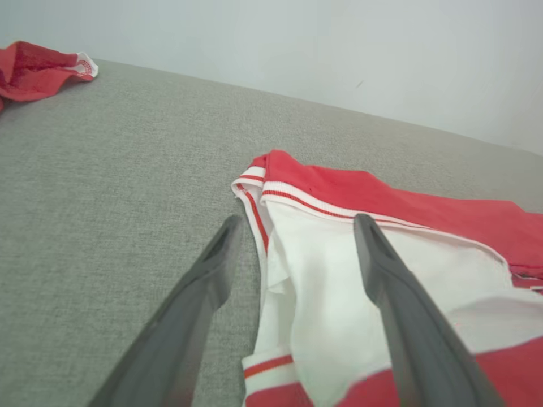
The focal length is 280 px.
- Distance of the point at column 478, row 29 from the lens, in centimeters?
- 49.2 centimeters.
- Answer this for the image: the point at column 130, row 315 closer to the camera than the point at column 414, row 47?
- Yes.
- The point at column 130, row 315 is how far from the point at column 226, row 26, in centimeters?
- 49.3 centimeters.
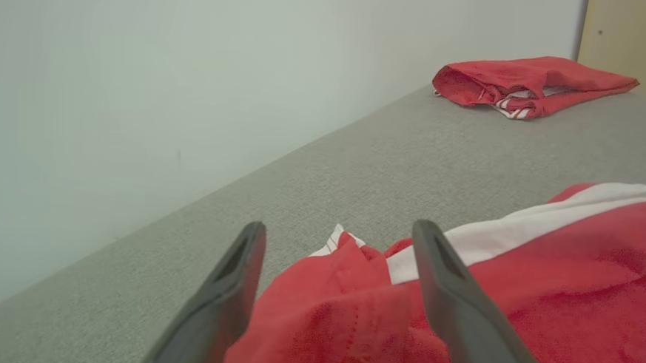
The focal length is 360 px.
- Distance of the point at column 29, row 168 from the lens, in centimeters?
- 41.3 centimeters.
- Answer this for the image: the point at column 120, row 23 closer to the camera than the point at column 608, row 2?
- Yes.
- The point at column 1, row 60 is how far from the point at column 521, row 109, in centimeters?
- 55.2 centimeters.
